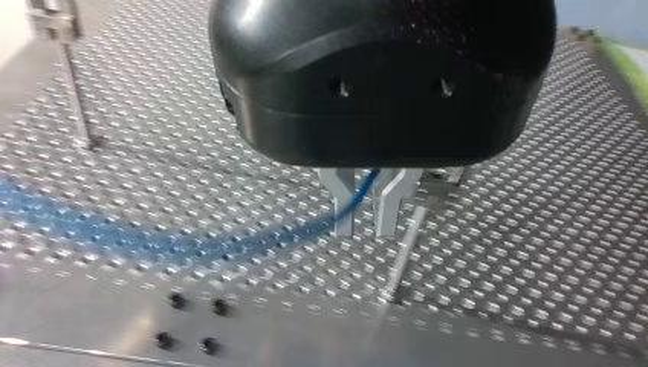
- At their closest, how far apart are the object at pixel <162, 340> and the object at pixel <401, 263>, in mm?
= 157
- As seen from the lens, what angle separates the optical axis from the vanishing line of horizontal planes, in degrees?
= 42
